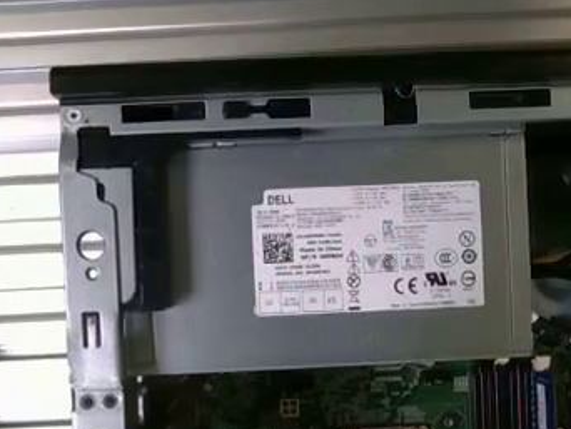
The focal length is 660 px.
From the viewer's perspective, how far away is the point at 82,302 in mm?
203

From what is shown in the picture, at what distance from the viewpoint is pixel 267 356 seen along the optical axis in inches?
8.68

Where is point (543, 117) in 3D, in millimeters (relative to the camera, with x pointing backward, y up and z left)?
(-222, 31, -84)

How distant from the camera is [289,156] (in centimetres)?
22.5

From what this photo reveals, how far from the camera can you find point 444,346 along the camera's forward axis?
22.4 centimetres

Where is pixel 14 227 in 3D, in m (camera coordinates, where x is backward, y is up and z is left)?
(-0.370, -0.008, 0.155)

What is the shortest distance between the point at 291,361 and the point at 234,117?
0.272 feet

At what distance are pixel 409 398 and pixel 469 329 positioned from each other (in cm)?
15.3

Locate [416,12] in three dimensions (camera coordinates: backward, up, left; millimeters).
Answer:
(-386, 113, -73)

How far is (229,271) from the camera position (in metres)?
0.221

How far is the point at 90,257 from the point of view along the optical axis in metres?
0.206

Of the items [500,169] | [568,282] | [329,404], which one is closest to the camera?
[500,169]

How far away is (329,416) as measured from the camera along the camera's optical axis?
0.361 metres

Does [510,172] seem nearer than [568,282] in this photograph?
Yes

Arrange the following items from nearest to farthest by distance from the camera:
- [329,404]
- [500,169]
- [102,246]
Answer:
[102,246]
[500,169]
[329,404]

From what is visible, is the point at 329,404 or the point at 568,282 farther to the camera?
the point at 568,282

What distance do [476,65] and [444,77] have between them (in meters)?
0.011

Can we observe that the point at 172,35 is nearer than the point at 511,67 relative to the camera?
No

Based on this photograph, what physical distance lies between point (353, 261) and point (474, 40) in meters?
0.215

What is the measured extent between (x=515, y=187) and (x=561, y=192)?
178 millimetres

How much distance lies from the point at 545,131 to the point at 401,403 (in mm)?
187

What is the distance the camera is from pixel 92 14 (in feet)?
1.241

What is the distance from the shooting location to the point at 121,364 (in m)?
0.203
